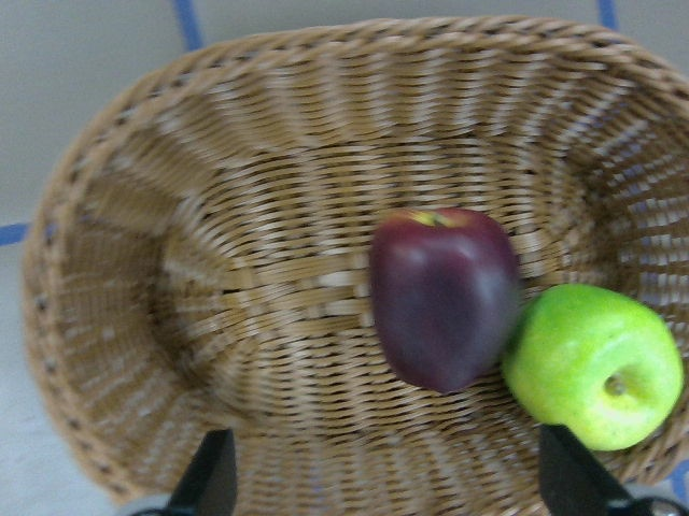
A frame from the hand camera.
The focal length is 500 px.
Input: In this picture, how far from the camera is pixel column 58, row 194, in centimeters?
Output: approx. 19.9 centimeters
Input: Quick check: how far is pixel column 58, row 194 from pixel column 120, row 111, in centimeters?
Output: approx. 4.1 centimeters
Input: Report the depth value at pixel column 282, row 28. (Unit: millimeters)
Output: approx. 272 millimeters
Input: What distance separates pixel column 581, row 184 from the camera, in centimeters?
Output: approx. 28.5 centimeters
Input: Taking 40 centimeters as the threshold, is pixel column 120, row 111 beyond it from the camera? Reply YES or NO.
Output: NO
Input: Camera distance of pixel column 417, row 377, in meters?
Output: approx. 0.252 meters
